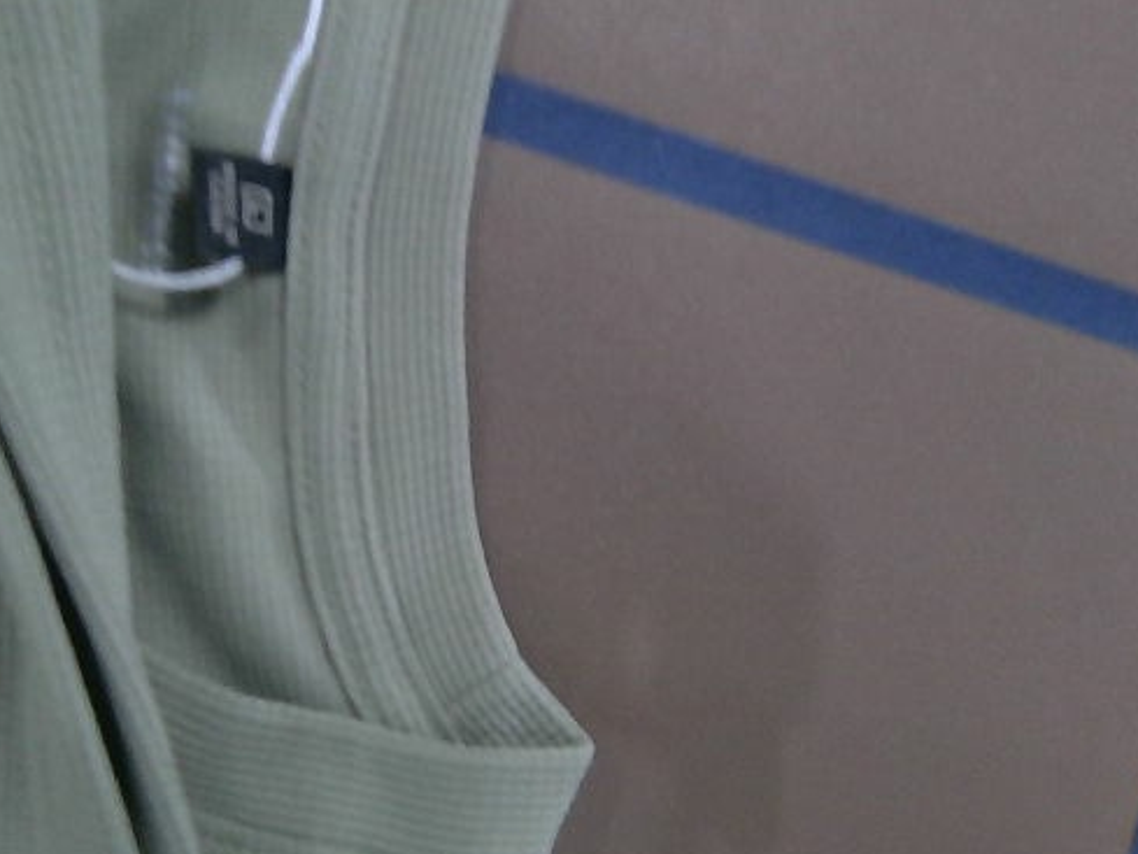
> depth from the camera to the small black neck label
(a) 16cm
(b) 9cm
a
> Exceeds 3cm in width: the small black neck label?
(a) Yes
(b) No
b
